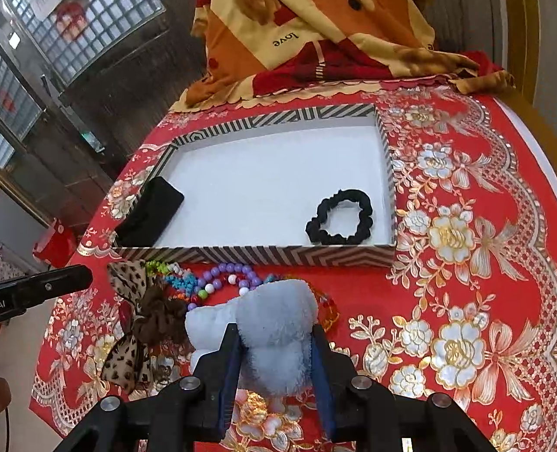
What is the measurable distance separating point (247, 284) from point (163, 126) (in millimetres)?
518

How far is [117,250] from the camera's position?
0.981ft

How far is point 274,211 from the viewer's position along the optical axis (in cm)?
29.5

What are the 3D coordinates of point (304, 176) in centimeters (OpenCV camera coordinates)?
(3.1, -5.9, 31.5)

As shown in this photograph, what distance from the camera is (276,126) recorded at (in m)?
0.382

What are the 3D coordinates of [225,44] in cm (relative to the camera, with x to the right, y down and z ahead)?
(-11.7, -43.8, 52.0)

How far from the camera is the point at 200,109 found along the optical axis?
56.8cm

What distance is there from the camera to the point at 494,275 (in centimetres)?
18.0

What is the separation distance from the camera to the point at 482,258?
193 millimetres

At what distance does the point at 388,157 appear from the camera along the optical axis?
257mm

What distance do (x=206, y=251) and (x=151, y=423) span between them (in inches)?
8.06

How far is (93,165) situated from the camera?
1107 mm

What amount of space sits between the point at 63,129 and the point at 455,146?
1428mm

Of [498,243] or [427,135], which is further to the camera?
[427,135]

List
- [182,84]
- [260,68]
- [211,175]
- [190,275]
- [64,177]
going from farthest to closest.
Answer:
[64,177]
[182,84]
[260,68]
[211,175]
[190,275]

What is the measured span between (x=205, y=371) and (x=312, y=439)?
14.0 cm

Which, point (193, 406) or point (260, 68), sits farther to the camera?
point (260, 68)

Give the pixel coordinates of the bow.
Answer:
(136,325)

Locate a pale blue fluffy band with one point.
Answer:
(280, 316)
